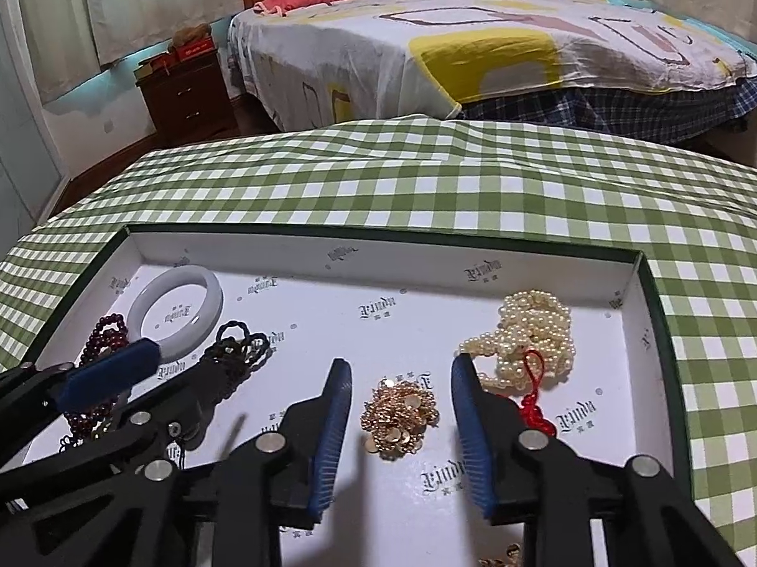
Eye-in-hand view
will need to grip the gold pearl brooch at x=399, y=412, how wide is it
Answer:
Best guess: 2.6 cm.
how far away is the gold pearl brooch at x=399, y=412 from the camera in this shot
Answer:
The gold pearl brooch at x=399, y=412 sits about 14.4 cm away.
